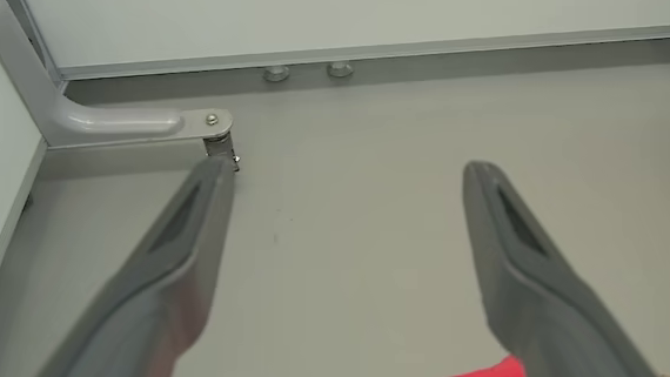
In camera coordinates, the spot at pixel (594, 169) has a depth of 70.1 centimeters.
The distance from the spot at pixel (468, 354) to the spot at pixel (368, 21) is 41.7 centimeters.
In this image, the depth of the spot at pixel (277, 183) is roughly 70.6 centimeters.
